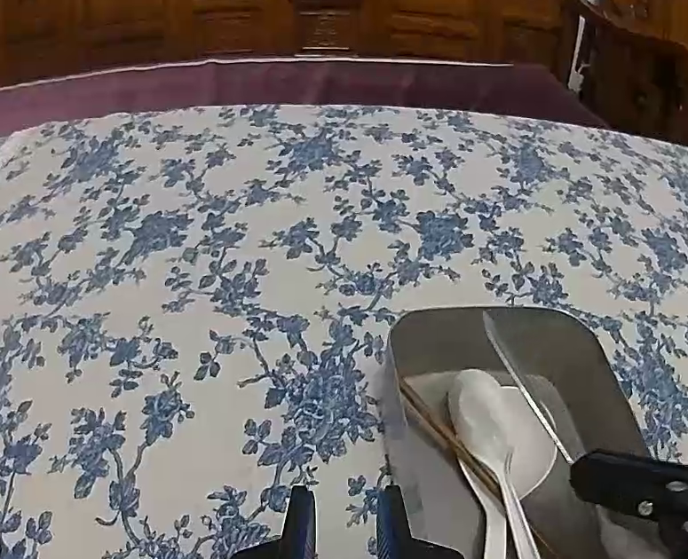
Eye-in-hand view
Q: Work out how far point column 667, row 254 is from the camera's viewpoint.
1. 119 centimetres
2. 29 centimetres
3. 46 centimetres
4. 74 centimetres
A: 3. 46 centimetres
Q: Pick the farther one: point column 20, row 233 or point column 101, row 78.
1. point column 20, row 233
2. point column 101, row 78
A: 2. point column 101, row 78
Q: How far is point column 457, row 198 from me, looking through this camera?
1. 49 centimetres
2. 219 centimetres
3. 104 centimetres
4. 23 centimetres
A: 1. 49 centimetres
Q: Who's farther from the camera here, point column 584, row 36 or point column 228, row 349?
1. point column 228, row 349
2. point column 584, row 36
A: 2. point column 584, row 36
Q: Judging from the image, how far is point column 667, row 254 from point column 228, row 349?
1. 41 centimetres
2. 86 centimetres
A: 1. 41 centimetres
